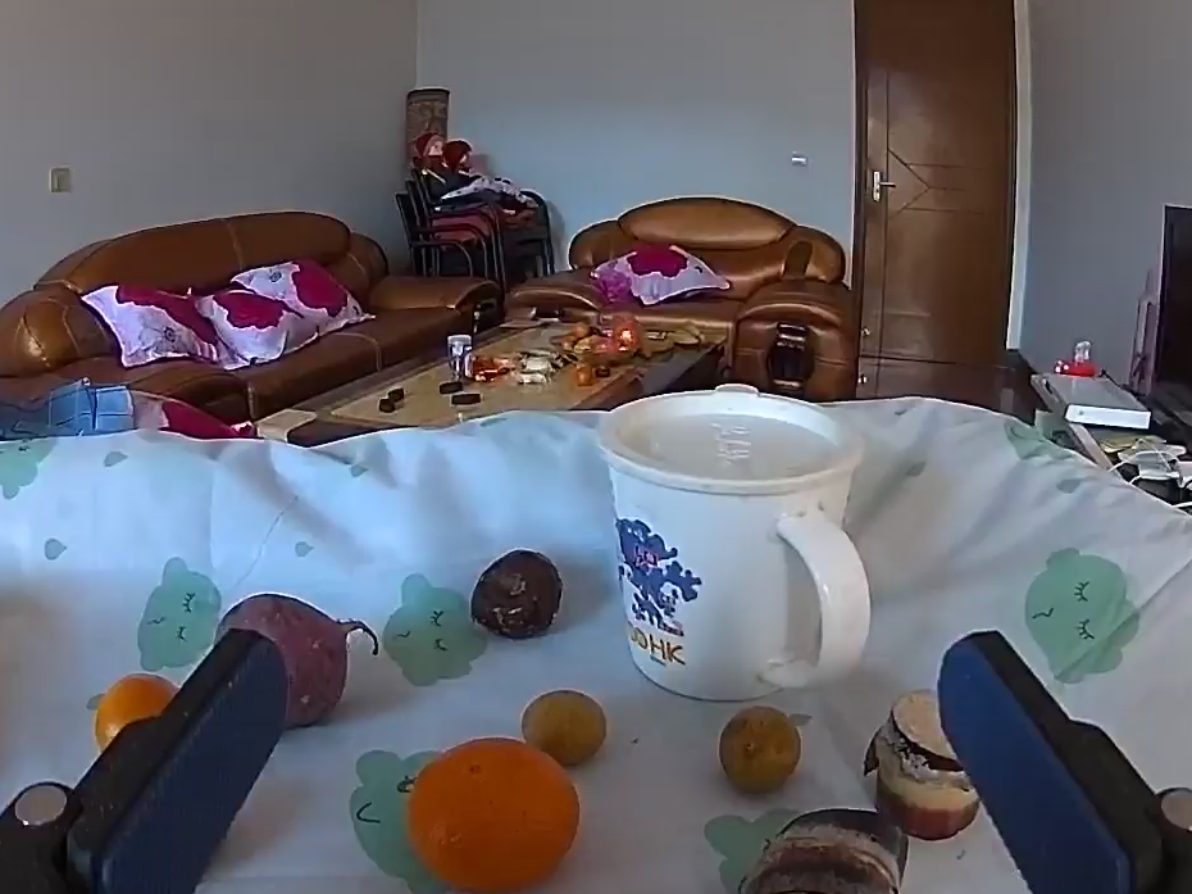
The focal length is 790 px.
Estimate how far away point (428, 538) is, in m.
0.354
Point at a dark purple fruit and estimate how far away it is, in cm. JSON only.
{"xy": [521, 588], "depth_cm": 32.3}
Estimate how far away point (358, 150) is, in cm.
404.9
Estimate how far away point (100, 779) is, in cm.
6.5
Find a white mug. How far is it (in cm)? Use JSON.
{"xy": [741, 576], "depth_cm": 26.1}
